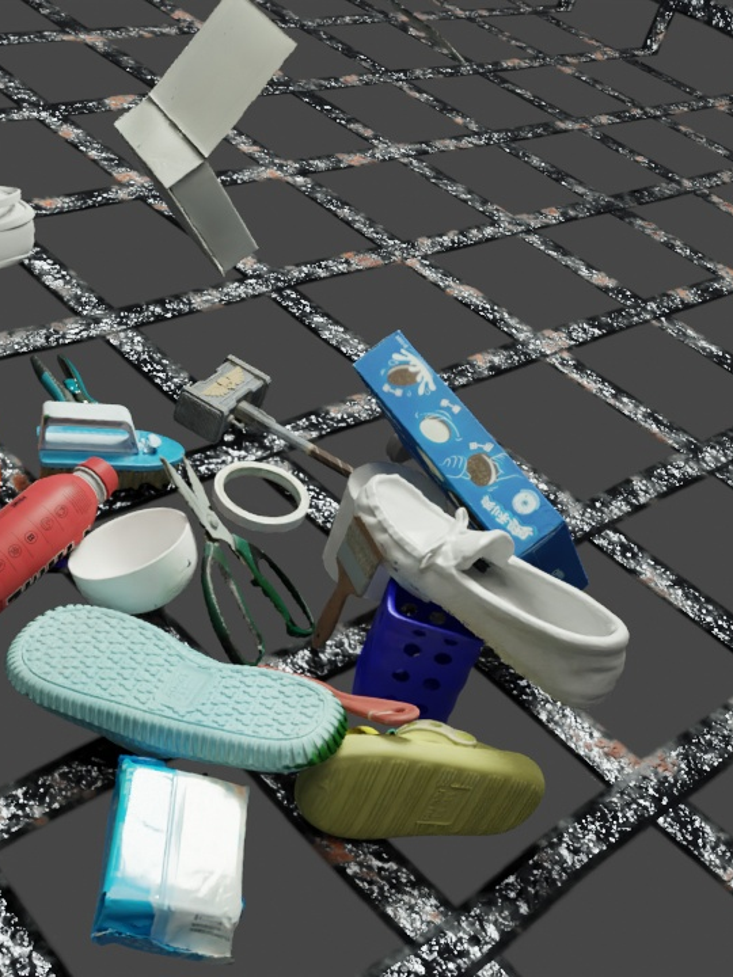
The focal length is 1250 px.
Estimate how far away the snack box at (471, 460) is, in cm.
112.0
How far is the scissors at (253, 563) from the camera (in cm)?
99.8
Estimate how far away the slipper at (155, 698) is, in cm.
91.1
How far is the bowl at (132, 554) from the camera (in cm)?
102.2
